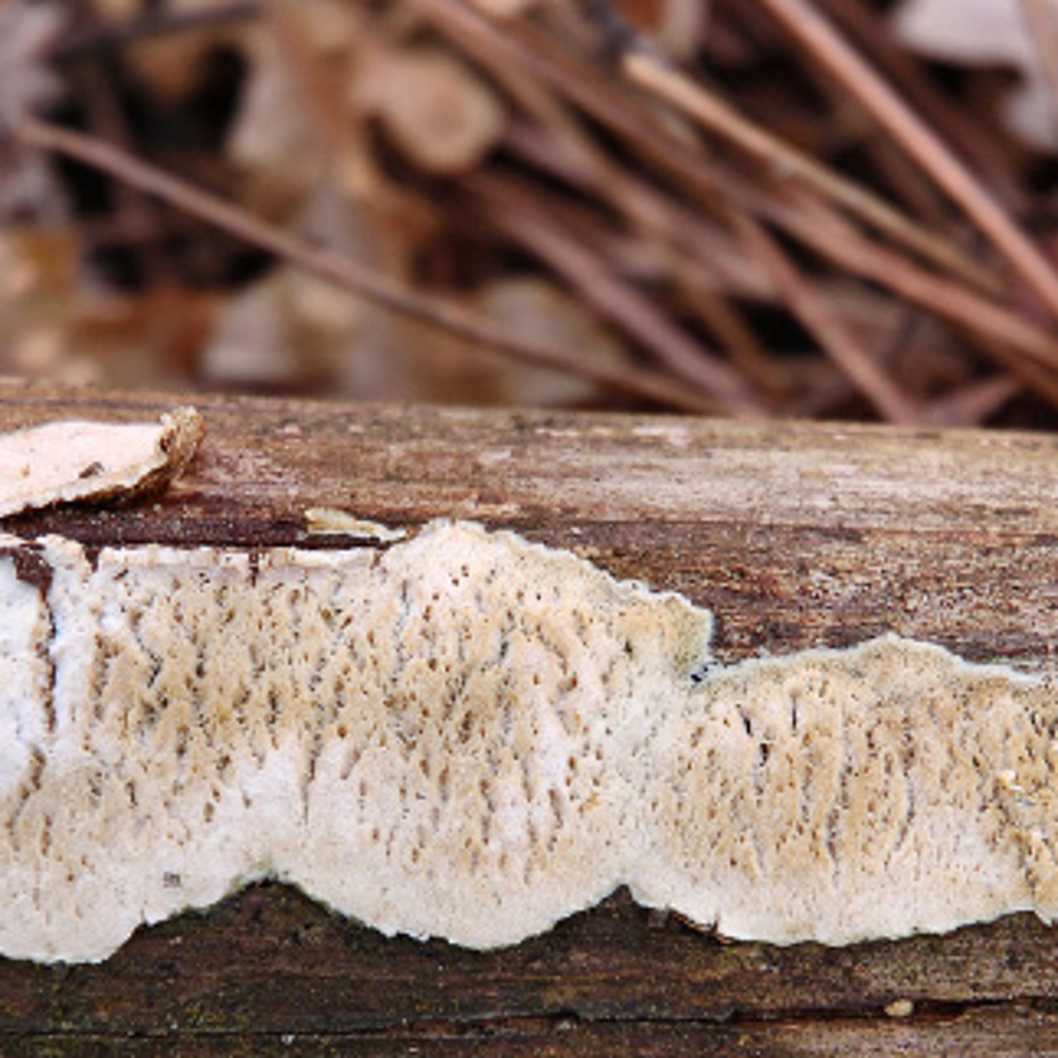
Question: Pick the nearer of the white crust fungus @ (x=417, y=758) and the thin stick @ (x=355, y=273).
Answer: the white crust fungus

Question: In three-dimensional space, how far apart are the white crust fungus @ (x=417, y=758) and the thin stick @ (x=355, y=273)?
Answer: 7.0 cm

